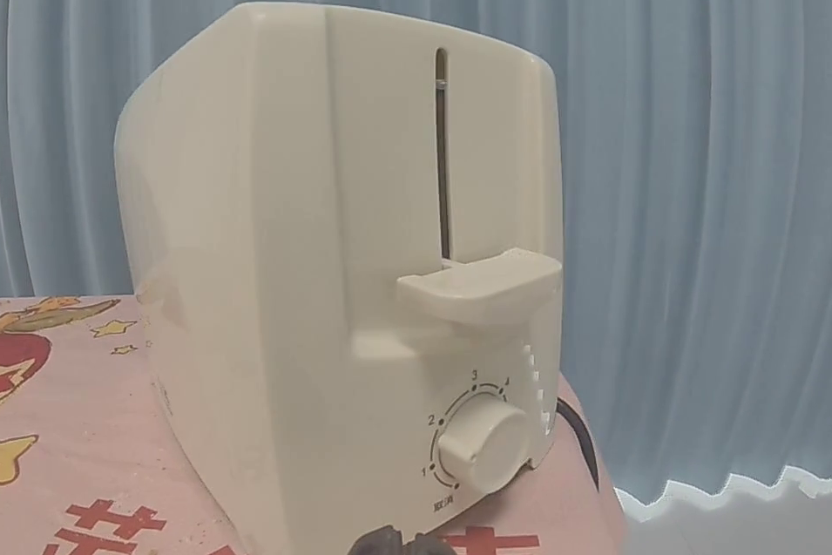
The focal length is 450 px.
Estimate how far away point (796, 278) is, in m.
0.847
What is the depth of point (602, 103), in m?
0.811
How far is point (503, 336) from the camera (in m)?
0.137
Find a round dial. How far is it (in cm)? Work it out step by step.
Position in the image: (478, 439)
Edges: (459, 484), (511, 403)
Apparent span = √((511 - 459)² + (484 - 403)²) = 96 px
Real span ≈ 2.7 cm
Depth = focal length · real span / apparent span = 450 · 2.7 / 96 = 12.7 cm
